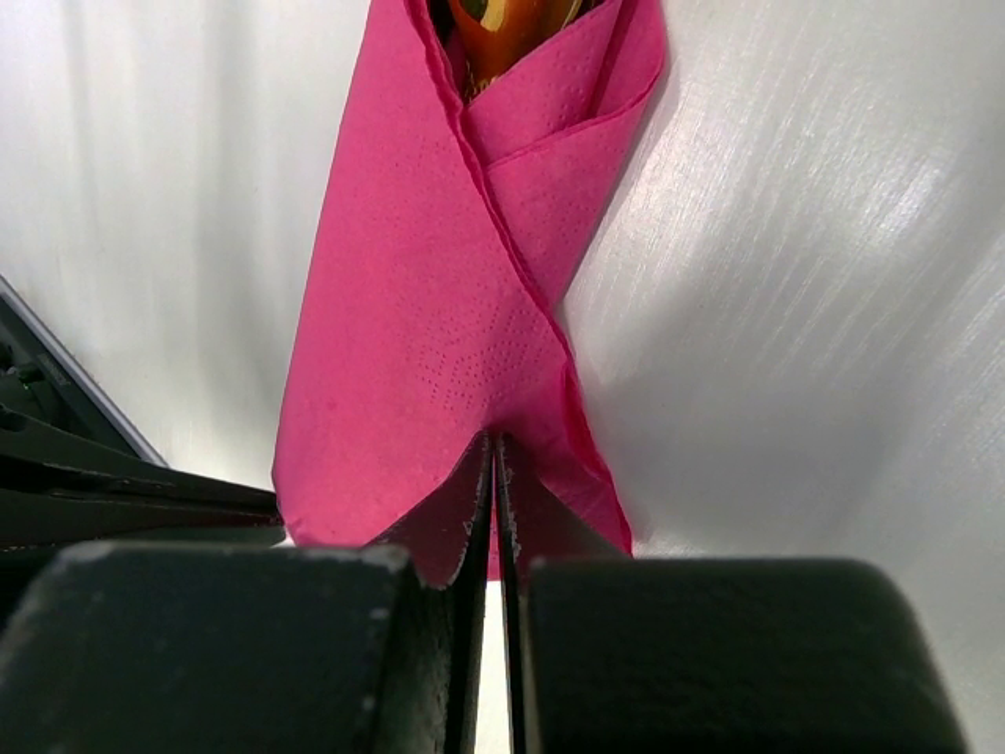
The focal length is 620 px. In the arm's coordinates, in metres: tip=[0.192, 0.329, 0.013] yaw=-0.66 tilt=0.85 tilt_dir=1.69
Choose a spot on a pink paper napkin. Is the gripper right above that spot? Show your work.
Pink paper napkin: at (462, 212)
Where the gripper would land: (503, 445)
Offset right in the image ≈ -0.003 m
Offset up in the image ≈ 0.056 m
Image right, in the arm's axes = (cos(yaw), sin(yaw)) = (cos(-0.66), sin(-0.66)) = (0.790, -0.613)
Image up, in the arm's axes = (-sin(yaw), cos(yaw)) = (0.613, 0.790)
Move = offset right * image right + offset up * image up = -0.003 * (0.790, -0.613) + 0.056 * (0.613, 0.790) = (0.032, 0.046) m
Target = tip + move = (0.192, 0.329) + (0.032, 0.046) = (0.224, 0.375) m
Distance to move = sqrt(0.032^2 + 0.046^2) = 0.056 m
Lined up (within 0.02 m)? 0.056 >= 0.02, so no
